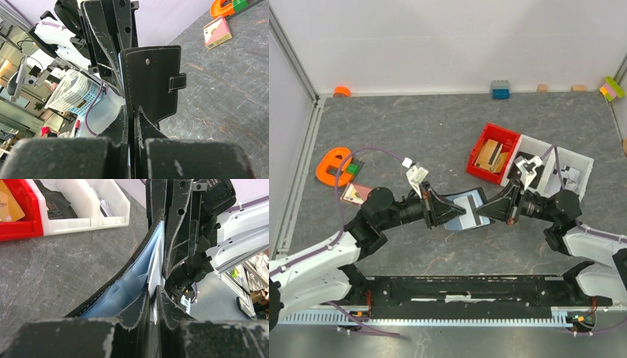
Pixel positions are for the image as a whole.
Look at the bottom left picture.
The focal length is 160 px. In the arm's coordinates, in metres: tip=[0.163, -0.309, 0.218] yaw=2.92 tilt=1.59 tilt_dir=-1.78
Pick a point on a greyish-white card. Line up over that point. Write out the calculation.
Greyish-white card: pixel (155, 268)
Spot straight below the gripper: (83, 344)
Gap right in the image ≈ -0.010 m (as if seen from straight overhead; perspective puts the point's pixel right of the landing spot)
Gap up in the image ≈ 0.007 m
Image right, in the arm's axes = (cos(yaw), sin(yaw)) = (cos(2.92), sin(2.92)) = (-0.976, 0.220)
Image up, in the arm's axes = (-sin(yaw), cos(yaw)) = (-0.220, -0.976)
Move = gap right * image right + gap up * image up = -0.010 * (-0.976, 0.220) + 0.007 * (-0.220, -0.976) = (0.008, -0.009) m
Goal = tip + move = (0.163, -0.309) + (0.008, -0.009) = (0.171, -0.318) m
Distance to move = sqrt(0.008^2 + (-0.009)^2) = 0.012 m
Lined up before the move (within 0.02 m)? 0.012 < 0.02, so yes
